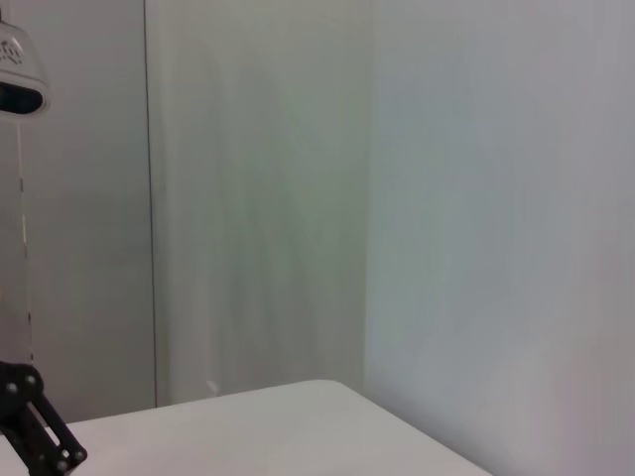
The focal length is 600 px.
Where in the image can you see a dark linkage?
(35, 427)

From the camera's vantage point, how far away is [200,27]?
3.478ft

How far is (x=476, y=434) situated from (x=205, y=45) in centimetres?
78.7

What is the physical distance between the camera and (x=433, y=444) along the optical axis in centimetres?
60.6

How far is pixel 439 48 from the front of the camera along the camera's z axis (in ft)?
1.948

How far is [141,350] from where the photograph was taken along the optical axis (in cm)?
140.9

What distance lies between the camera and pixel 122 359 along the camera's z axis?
139.5 cm

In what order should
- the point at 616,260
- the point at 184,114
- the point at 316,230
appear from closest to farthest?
the point at 616,260, the point at 316,230, the point at 184,114

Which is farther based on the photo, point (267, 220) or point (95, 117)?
point (95, 117)

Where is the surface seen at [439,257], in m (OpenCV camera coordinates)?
(0.118, 0.018, 0.615)

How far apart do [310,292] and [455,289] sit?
0.294m

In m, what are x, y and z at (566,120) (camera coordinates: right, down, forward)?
(0.189, -0.094, 0.474)

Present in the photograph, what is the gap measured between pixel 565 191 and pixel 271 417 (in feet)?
1.282

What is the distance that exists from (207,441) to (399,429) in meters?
0.199

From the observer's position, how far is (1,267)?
48.82 inches

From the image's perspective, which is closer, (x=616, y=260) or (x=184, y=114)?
(x=616, y=260)

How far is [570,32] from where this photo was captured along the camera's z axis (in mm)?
468

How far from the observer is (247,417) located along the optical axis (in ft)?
2.182
